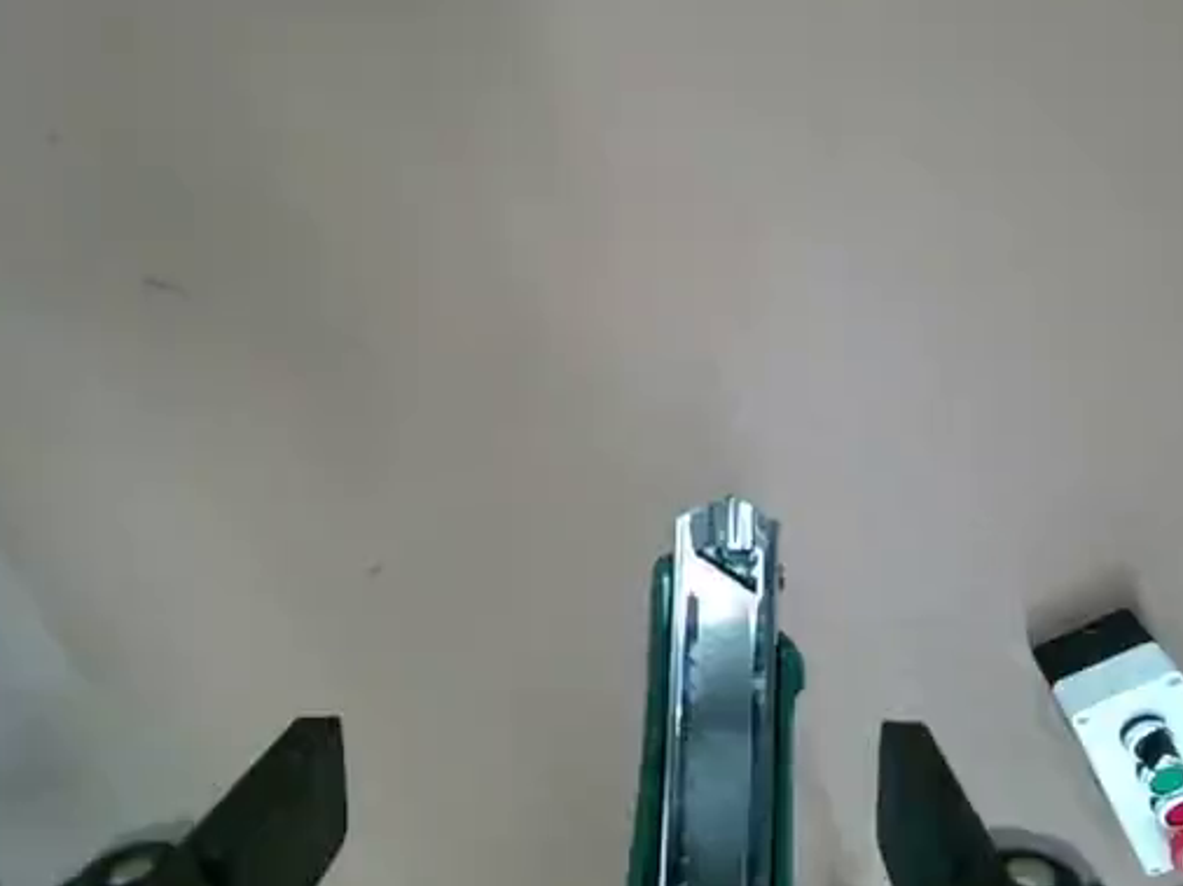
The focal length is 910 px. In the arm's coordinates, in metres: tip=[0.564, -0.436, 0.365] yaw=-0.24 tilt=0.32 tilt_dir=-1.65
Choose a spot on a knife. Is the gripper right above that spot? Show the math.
Knife: pixel (721, 707)
Where the gripper would land: (625, 248)
Offset right in the picture ≈ 0.021 m
Offset up in the picture ≈ -0.018 m
Picture right, in the arm's axes = (cos(yaw), sin(yaw)) = (cos(-0.24), sin(-0.24)) = (0.971, -0.238)
Picture up, in the arm's axes = (-sin(yaw), cos(yaw)) = (0.238, 0.971)
Move = offset right × picture right + offset up × picture up = 0.021 × (0.971, -0.238) + (-0.018) × (0.238, 0.971) = (0.016, -0.022) m
New position = tip + move = (0.564, -0.436) + (0.016, -0.022) = (0.580, -0.458) m
Length of the move = √(0.016² + (-0.022)²) = 0.027 m
Lined up (within 0.02 m)? 0.027 ≥ 0.02, so no
